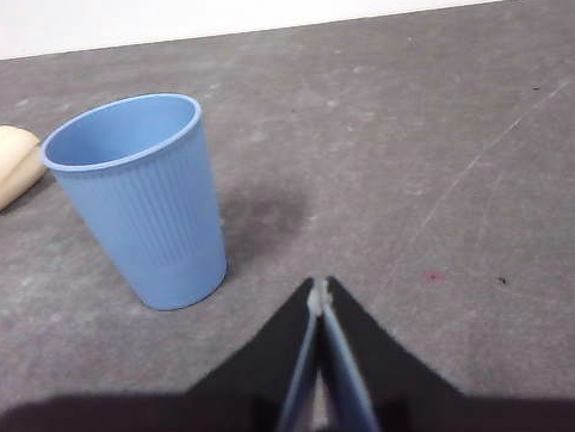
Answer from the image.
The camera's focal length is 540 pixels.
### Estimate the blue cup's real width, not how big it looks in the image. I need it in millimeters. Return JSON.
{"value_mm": 68}

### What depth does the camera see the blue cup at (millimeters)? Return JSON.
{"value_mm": 247}

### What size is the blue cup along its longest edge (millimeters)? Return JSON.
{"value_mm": 119}

